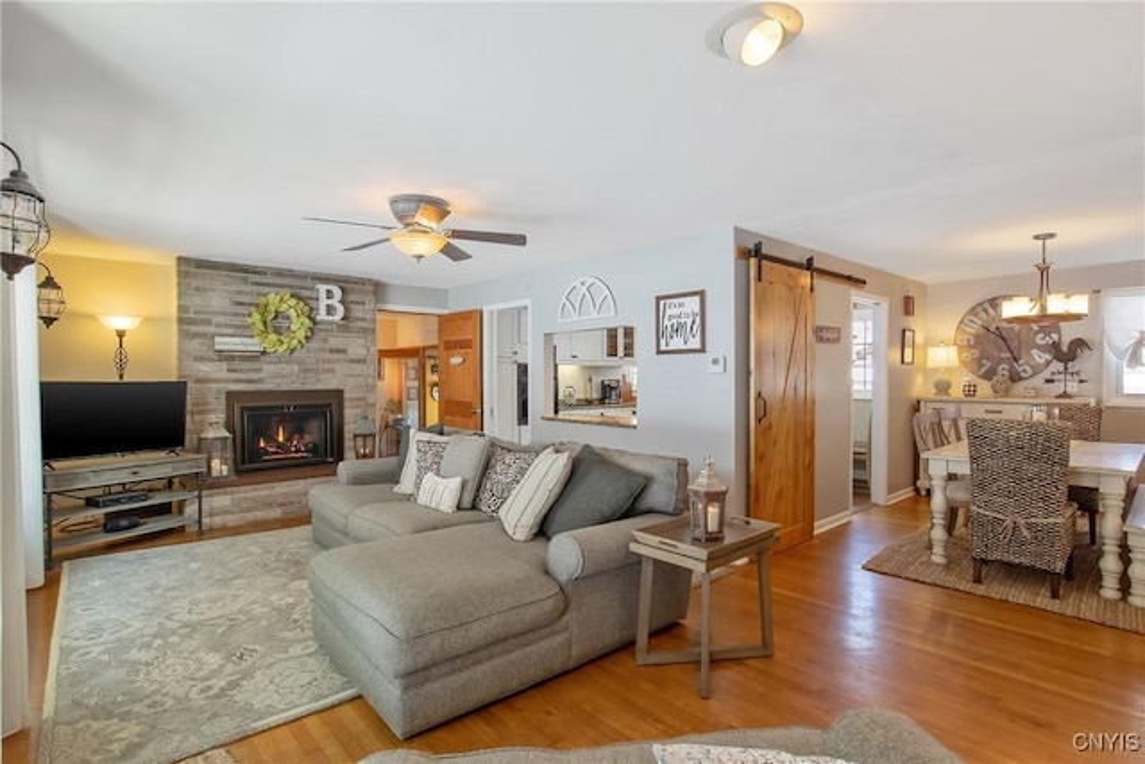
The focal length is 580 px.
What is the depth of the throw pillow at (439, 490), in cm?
354.7
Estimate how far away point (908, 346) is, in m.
6.031
